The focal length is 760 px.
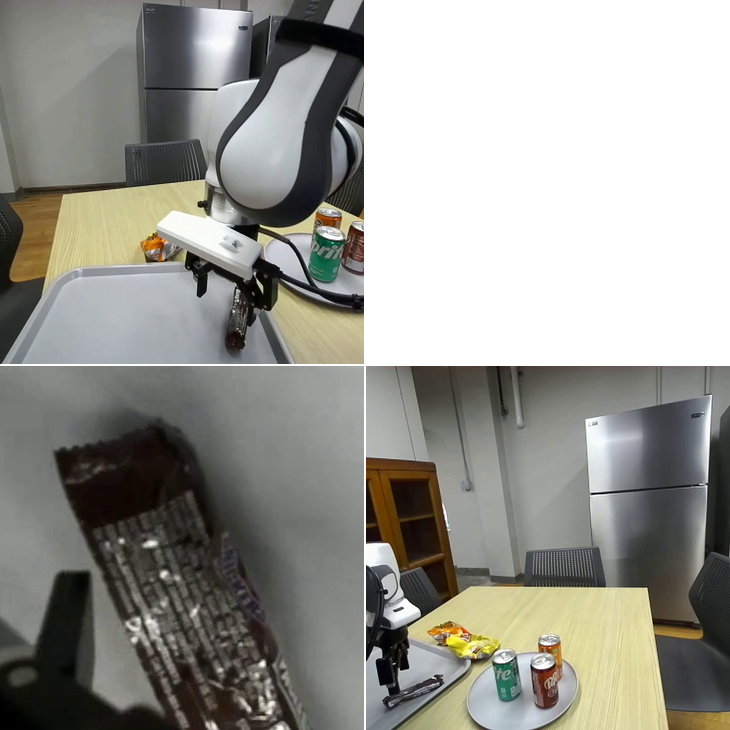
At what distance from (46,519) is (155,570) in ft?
0.138

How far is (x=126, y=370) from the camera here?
18.7 centimetres

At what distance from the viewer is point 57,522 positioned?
20.0 cm

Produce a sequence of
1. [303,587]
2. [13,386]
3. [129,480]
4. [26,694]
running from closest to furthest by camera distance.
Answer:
[26,694], [129,480], [13,386], [303,587]

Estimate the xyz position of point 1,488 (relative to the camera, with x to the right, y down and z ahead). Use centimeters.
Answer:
(-4.7, -1.6, 19.6)

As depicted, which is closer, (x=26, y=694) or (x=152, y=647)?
(x=26, y=694)

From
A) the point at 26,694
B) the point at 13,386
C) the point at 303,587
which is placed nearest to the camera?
the point at 26,694

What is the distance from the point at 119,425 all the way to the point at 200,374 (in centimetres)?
2.4

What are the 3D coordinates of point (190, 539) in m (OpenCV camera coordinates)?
(0.002, -0.002, 0.173)

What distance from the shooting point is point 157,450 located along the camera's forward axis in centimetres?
16.8

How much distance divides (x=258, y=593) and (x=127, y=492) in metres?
0.060

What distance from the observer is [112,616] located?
21.0 cm

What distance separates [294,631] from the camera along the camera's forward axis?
8.46 inches

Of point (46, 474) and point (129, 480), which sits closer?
point (129, 480)

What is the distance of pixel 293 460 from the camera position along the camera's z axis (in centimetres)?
19.8

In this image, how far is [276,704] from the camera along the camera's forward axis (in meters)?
0.194

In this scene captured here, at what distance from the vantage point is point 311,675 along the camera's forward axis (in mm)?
220

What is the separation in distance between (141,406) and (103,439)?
13 millimetres

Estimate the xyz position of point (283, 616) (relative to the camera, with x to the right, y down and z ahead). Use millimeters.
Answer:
(28, 19, 213)

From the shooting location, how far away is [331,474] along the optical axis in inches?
7.85

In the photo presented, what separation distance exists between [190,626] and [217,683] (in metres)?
0.017

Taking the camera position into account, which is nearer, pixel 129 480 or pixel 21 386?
pixel 129 480

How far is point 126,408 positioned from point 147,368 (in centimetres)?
1.1
